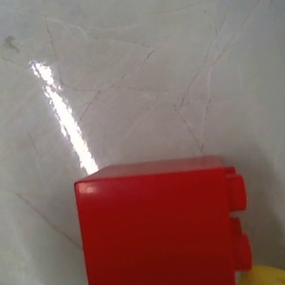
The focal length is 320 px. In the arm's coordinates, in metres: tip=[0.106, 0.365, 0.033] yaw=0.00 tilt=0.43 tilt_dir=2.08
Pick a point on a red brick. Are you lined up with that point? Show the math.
Red brick: pixel (160, 227)
Where the gripper would land: (116, 283)
Error right in the image ≈ 0.013 m
Error up in the image ≈ 0.020 m
Image right, in the arm's axes = (cos(yaw), sin(yaw)) = (cos(0.00), sin(0.00)) = (1.000, 0.000)
Image up, in the arm's axes = (-sin(yaw), cos(yaw)) = (0.000, 1.000)
Move = error right * image right + error up * image up = 0.013 * (1.000, 0.000) + 0.020 * (0.000, 1.000) = (0.013, 0.020) m
Target = tip + move = (0.106, 0.365) + (0.013, 0.020) = (0.119, 0.385) m
Length of the move = sqrt(0.013^2 + 0.020^2) = 0.024 m
Lined up (within 0.02 m)? 0.024 >= 0.02, so no
